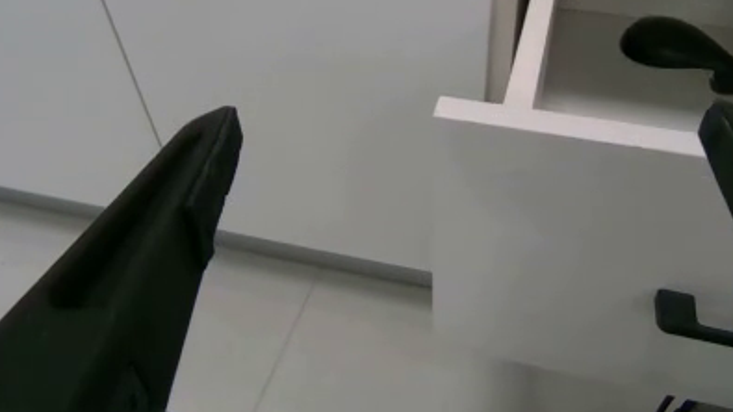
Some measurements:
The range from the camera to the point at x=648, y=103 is 56 cm.
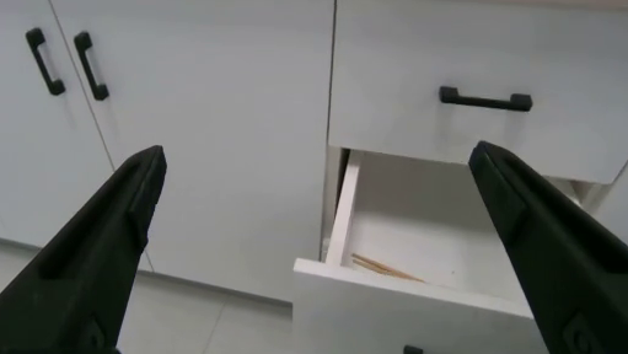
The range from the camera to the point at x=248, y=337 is 89 cm.
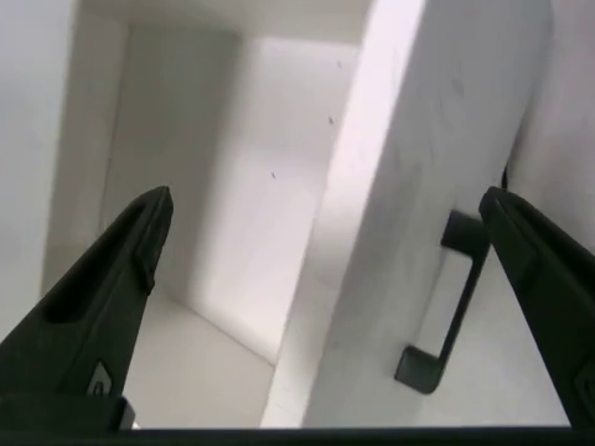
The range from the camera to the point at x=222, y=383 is 36 cm.
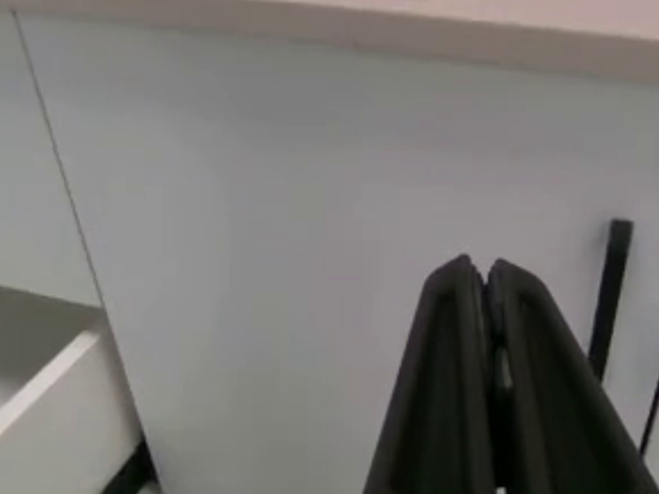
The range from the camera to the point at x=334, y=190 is 44 cm.
